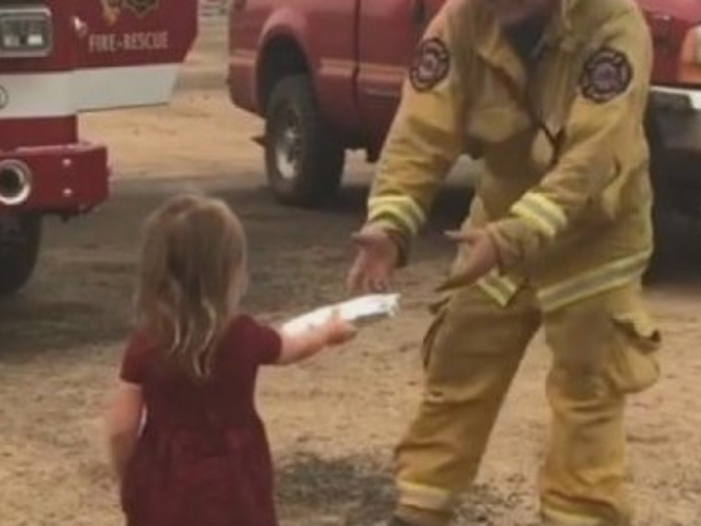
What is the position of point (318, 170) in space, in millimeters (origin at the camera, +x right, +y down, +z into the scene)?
(-166, -471, 9867)

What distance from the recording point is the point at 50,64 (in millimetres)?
6222

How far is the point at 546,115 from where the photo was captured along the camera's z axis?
3878 mm

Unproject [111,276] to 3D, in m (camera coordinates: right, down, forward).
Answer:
(-1.04, 0.06, 8.36)

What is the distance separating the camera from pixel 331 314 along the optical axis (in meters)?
3.20

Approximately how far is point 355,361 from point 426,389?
2.37m

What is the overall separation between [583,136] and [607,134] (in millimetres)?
44

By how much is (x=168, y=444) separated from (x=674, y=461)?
239 cm

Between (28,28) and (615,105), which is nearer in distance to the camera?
(615,105)

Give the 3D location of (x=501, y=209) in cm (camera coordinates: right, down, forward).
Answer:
(31, -11, 402)

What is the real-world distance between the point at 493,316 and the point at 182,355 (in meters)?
1.12

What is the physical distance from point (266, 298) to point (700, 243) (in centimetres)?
225

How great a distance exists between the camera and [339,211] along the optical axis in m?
10.1

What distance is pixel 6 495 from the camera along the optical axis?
4.80m

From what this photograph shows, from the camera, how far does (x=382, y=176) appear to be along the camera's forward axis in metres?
3.87

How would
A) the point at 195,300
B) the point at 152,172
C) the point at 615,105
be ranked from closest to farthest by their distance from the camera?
the point at 195,300, the point at 615,105, the point at 152,172

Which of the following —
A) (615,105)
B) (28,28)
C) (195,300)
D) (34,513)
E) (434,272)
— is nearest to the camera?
(195,300)

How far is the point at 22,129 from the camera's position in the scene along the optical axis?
20.3ft

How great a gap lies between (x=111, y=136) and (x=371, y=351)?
8234mm

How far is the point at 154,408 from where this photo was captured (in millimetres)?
3159

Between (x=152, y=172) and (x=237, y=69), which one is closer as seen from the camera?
(x=237, y=69)

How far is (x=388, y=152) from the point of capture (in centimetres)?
392

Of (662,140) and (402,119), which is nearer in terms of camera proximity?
(402,119)
